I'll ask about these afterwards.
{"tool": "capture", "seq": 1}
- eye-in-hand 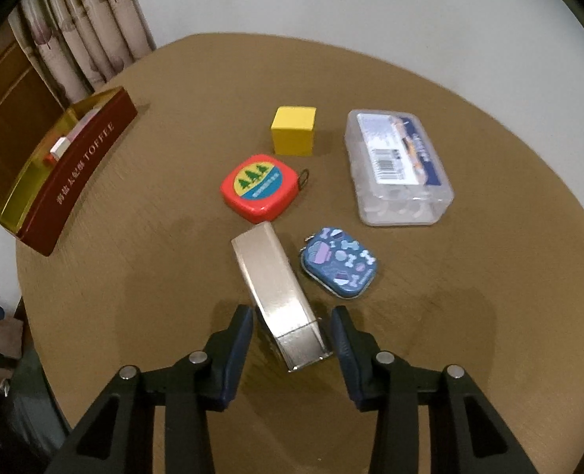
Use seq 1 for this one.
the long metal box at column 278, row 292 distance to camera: 127 millimeters
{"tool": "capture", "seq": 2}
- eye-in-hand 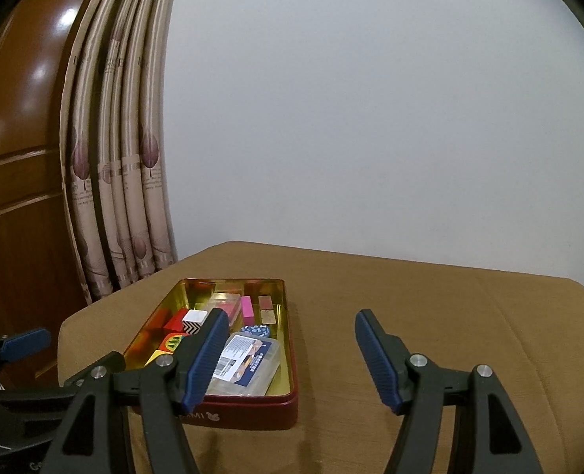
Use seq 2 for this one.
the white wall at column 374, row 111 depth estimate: 527 millimeters
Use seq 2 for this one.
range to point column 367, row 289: 441 millimeters
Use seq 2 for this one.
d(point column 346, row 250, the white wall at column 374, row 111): 382 millimeters
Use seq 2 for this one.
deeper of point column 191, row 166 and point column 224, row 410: Point column 191, row 166
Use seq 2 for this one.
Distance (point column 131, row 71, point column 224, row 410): 1037 millimeters
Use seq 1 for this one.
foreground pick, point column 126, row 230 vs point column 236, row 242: Point column 236, row 242
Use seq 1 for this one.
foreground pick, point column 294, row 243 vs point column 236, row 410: Point column 236, row 410
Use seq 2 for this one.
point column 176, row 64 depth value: 701 millimeters
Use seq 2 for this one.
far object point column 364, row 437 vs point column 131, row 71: Point column 131, row 71
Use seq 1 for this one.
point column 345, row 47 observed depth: 306 millimeters
